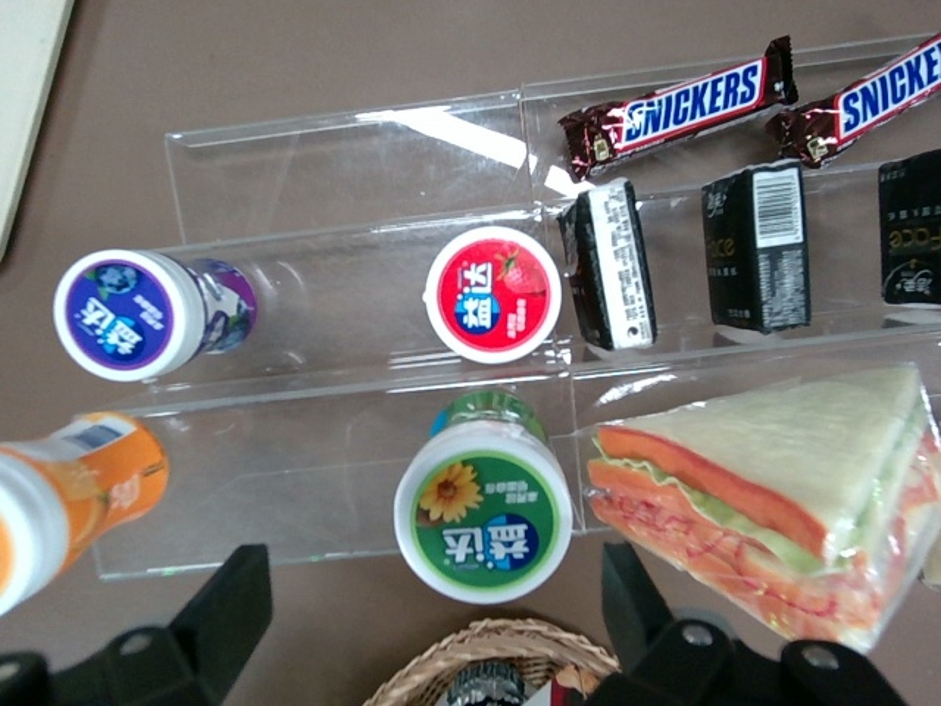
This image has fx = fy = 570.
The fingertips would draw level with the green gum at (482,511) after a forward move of 1.9 cm.
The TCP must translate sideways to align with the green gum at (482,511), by 1.1 cm to the right.
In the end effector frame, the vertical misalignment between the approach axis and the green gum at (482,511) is 0.3 cm up.
